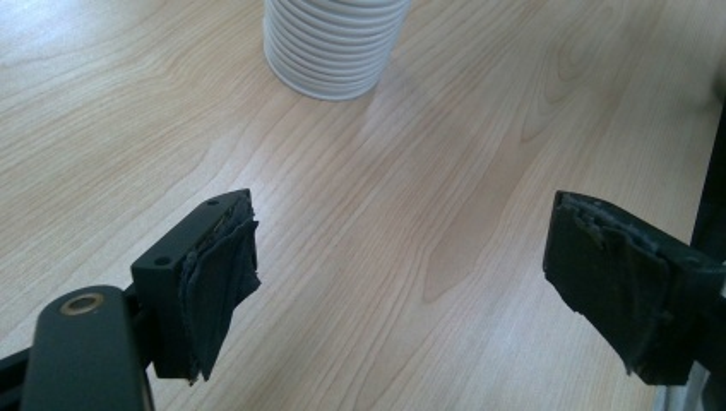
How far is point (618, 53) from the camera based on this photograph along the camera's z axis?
30.3 cm

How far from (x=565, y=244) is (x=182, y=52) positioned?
20.8 centimetres

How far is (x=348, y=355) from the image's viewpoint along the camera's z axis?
0.162 meters

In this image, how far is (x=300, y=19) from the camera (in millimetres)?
168

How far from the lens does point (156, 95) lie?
0.613 feet

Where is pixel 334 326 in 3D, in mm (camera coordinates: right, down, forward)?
(-13, 53, 165)

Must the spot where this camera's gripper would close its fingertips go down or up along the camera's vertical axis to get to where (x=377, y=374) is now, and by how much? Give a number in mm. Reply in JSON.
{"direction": "down", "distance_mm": 66}

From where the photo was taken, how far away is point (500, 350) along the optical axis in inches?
7.08

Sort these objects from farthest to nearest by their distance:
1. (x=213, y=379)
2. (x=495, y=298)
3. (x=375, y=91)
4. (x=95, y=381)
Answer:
(x=375, y=91) → (x=495, y=298) → (x=213, y=379) → (x=95, y=381)

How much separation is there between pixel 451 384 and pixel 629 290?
12.4 centimetres

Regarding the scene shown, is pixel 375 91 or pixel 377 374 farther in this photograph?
pixel 375 91

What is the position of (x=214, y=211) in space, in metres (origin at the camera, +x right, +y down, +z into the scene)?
(-0.032, 0.001, 0.080)

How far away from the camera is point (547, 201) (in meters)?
0.223

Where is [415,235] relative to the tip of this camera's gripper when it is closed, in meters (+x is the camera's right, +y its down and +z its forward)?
(0.017, 0.008, 0.079)

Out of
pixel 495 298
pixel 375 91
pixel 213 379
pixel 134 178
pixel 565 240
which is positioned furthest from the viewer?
pixel 375 91

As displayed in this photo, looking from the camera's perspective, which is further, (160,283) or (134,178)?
(134,178)

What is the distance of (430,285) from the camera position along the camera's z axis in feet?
0.603

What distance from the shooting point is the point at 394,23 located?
0.587 ft

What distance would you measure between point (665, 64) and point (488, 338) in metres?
0.301

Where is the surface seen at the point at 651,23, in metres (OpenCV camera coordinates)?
(0.262, -0.166, 0.335)

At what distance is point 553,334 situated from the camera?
19.0 cm

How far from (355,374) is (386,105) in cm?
14.7

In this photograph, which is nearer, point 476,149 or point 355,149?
point 355,149

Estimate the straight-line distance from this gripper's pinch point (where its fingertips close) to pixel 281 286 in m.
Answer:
0.075

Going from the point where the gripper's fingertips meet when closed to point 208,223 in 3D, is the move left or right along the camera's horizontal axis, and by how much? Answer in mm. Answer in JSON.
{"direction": "left", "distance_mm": 41}

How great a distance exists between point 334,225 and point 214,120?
82 millimetres
